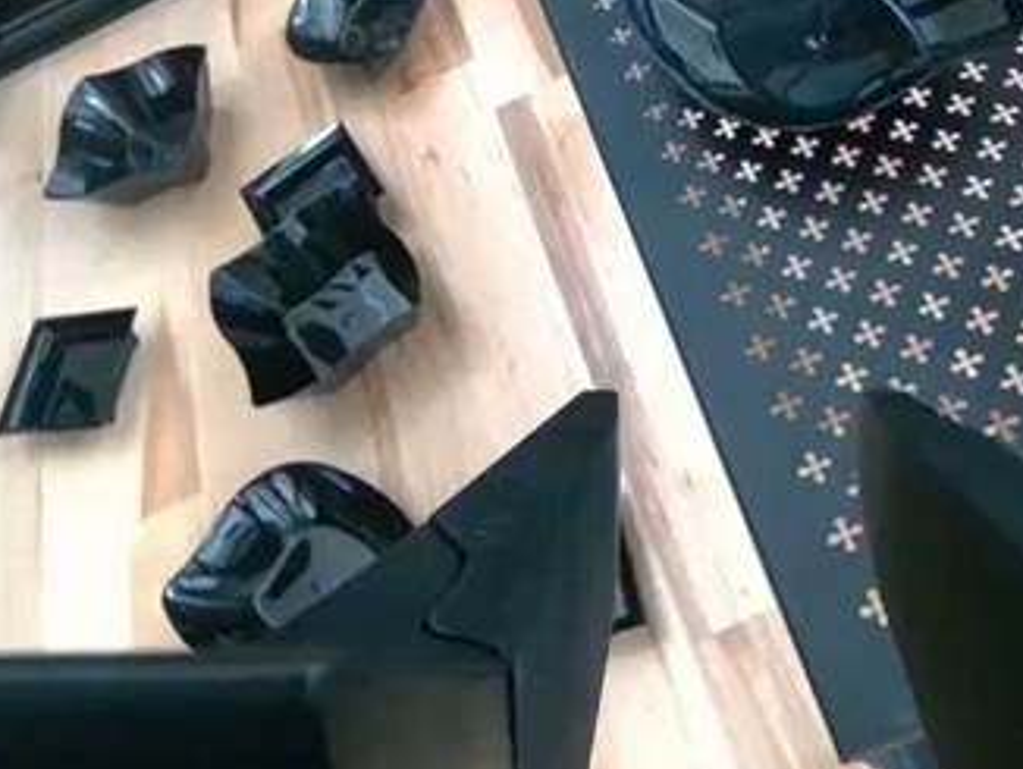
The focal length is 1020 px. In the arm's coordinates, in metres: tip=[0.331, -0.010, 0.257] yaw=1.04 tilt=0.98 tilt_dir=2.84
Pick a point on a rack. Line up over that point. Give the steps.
Rack: at (889, 287)
Going straight down, the gripper lands at: (899, 650)
Offset right in the image ≈ 0.008 m
Offset up in the image ≈ 0.080 m
Image right, in the arm's axes = (cos(yaw), sin(yaw)) = (cos(1.04), sin(1.04)) = (0.506, 0.862)
Image up, in the arm's axes = (-sin(yaw), cos(yaw)) = (-0.862, 0.506)
Move = offset right × image right + offset up × image up = 0.008 × (0.506, 0.862) + 0.080 × (-0.862, 0.506) = (-0.065, 0.047) m
Goal = tip + move = (0.331, -0.010) + (-0.065, 0.047) = (0.266, 0.037) m
Distance to move = √((-0.065)² + 0.047²) = 0.080 m
Lined up already (within 0.02 m)? 0.080 ≥ 0.02, so no
